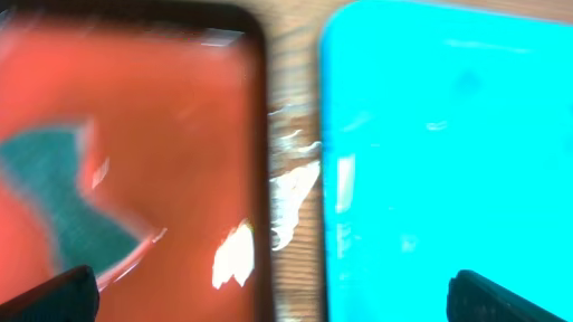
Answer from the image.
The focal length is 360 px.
In camera coordinates, the point at (514,38) has a depth of 31.2 centimetres.
The picture puts the point at (110,68) at a depth of 23.1 centimetres.
The depth of the point at (490,70) is 30.3 centimetres.
The point at (76,93) lies at roughly 22.3 centimetres from the camera.
